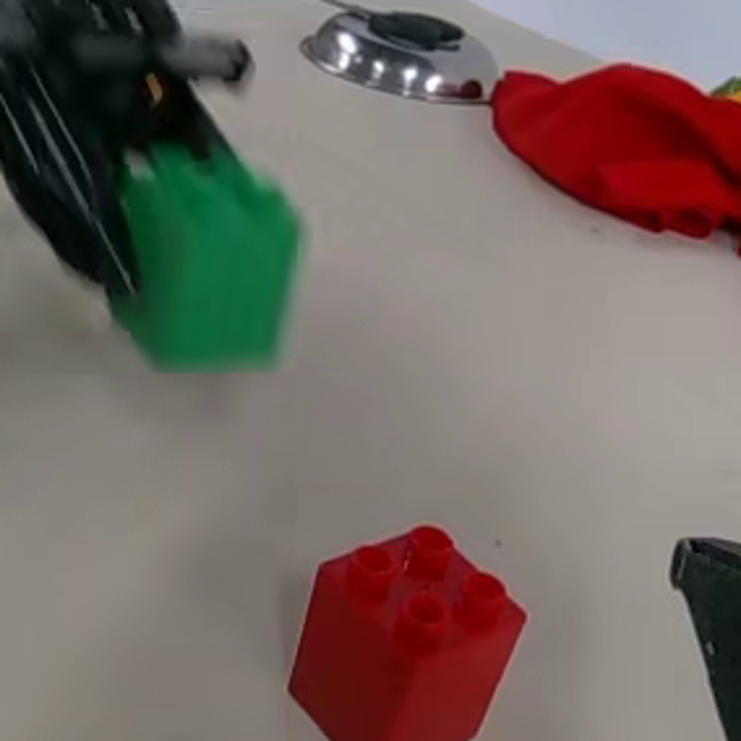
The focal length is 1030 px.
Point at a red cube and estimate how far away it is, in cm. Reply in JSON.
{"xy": [403, 645], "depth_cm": 19.5}
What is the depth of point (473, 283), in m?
0.423
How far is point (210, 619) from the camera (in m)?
0.243
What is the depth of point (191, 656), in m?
0.232
